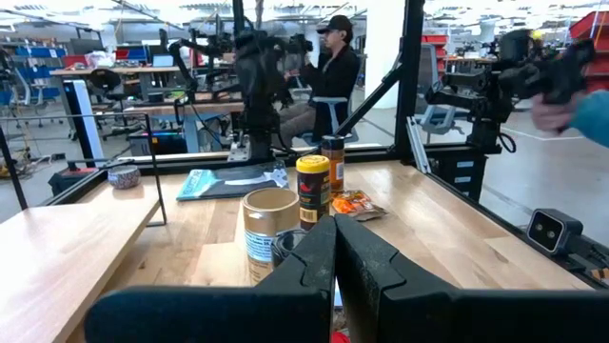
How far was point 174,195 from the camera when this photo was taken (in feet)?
2.03

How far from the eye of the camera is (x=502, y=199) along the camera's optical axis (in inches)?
92.61

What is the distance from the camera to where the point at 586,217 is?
2.08 meters

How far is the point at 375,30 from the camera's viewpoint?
3.80 m

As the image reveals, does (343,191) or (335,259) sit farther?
(343,191)

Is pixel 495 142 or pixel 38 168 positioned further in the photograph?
pixel 38 168

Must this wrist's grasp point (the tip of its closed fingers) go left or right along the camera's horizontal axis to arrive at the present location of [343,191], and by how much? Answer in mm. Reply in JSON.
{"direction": "right", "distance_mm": 62}

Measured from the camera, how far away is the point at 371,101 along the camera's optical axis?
0.75 metres

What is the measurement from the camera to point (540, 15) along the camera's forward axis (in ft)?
11.59

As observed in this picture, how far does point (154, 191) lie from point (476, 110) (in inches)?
30.62

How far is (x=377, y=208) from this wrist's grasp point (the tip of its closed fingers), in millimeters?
444

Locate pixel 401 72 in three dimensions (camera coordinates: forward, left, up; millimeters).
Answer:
(749, -230, 246)

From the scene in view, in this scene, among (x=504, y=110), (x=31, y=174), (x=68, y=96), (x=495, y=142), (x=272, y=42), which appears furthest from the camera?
(x=31, y=174)

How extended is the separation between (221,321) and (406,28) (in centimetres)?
80.1

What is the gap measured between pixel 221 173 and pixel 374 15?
12.354 ft

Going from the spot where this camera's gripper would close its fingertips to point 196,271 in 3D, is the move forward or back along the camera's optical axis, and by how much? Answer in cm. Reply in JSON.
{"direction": "forward", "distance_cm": 28.3}

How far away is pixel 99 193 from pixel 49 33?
4.30m

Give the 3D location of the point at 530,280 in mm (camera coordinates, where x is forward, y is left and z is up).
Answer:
(363, -266, -127)

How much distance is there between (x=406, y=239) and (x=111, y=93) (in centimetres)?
361.1

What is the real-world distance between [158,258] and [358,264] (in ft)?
1.37

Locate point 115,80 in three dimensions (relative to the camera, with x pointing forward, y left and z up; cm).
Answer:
(315.0, 197.2, 96.2)

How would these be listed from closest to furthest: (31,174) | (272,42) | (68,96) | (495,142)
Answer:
(272,42), (495,142), (68,96), (31,174)

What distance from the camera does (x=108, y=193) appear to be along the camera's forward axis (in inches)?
25.05

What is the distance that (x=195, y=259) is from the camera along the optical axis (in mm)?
417

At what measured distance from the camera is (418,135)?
75.2 cm

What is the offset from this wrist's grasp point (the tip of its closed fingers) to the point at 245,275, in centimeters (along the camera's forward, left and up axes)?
(27.4, 8.6, -10.8)

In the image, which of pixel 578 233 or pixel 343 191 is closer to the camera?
pixel 578 233
